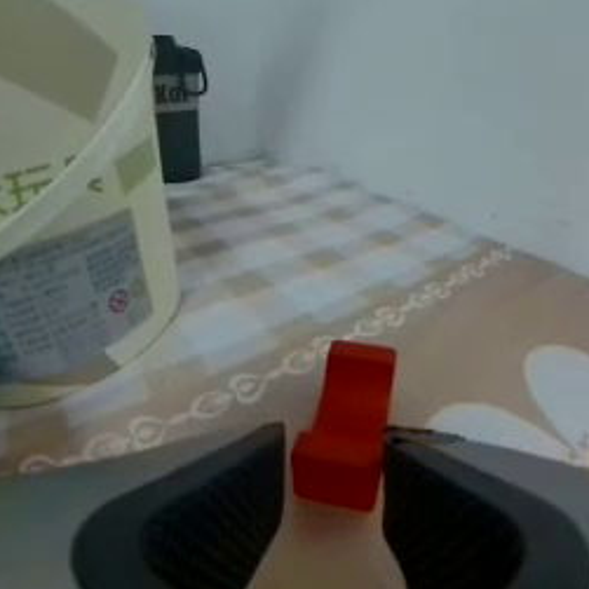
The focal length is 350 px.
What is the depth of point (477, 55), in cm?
31.6
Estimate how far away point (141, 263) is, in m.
0.176
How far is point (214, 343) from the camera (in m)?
0.195
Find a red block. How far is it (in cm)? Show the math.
Pixel: (346, 409)
Edges: (332, 505), (353, 344)
Apparent span = √((353 - 332)² + (505 - 344)²) = 162 px
True span ≈ 6.3 cm
Distance = focal length × true span / apparent span = 350 × 6.3 / 162 = 13.6 cm
